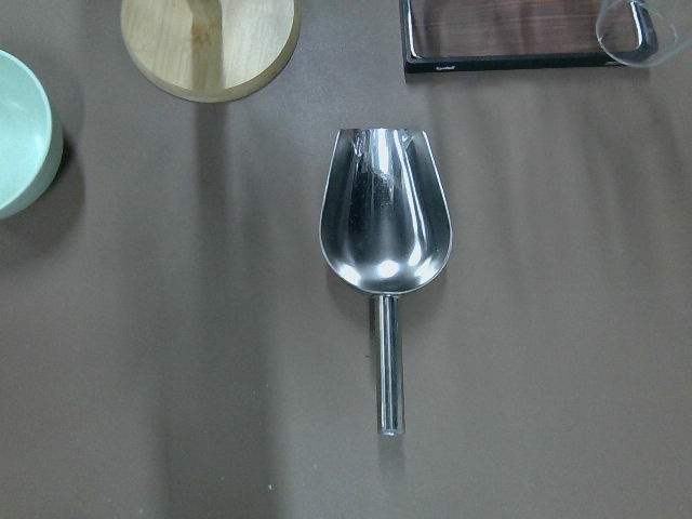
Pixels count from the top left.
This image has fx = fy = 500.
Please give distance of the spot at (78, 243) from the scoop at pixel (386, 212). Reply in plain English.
The scoop at pixel (386, 212) lies at a distance from the spot at (78, 243) of about 24.6 centimeters.

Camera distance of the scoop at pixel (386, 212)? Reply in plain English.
From the viewpoint of this photo, the scoop at pixel (386, 212) is 38.1 centimeters away.

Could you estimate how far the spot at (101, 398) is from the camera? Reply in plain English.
The range from the camera to the spot at (101, 398) is 38.2 centimeters.

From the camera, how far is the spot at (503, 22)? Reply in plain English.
The camera depth at the spot at (503, 22) is 43.2 centimeters.

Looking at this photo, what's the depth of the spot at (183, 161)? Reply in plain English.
Along the camera's viewing axis, the spot at (183, 161) is 41.0 centimeters out.

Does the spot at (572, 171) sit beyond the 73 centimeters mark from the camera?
no

